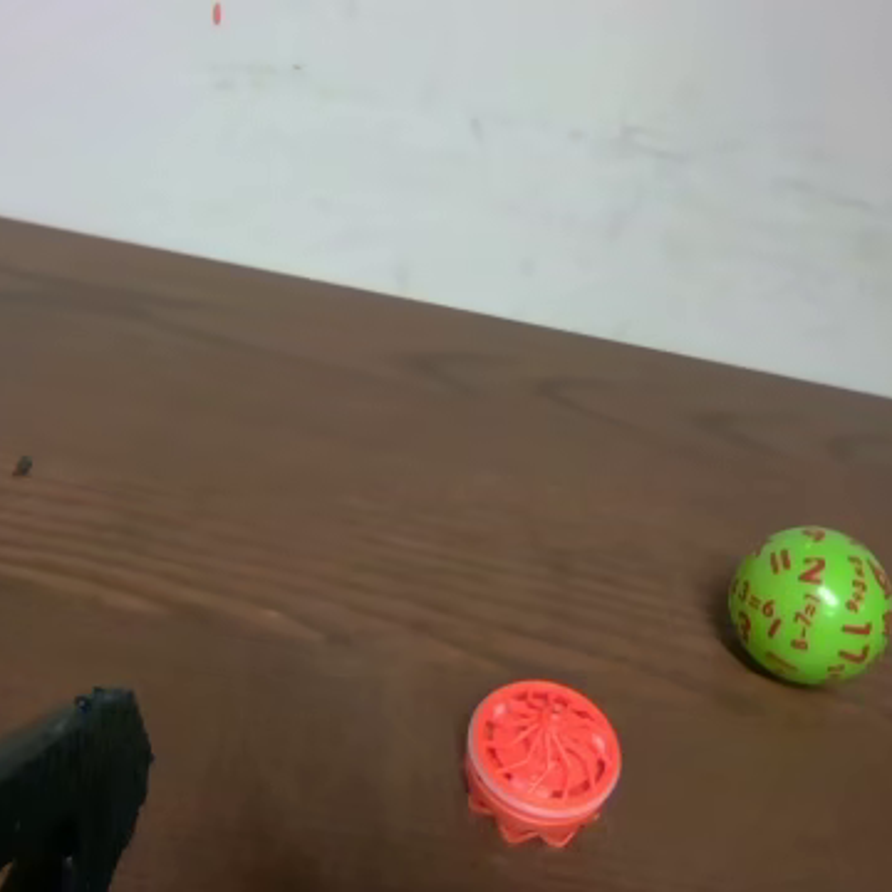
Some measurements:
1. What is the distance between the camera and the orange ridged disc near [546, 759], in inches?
Approx. 10.3 inches.
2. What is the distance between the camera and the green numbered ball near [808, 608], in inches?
Approx. 12.4 inches.
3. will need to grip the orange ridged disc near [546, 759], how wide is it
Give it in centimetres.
Approx. 5.2 centimetres.
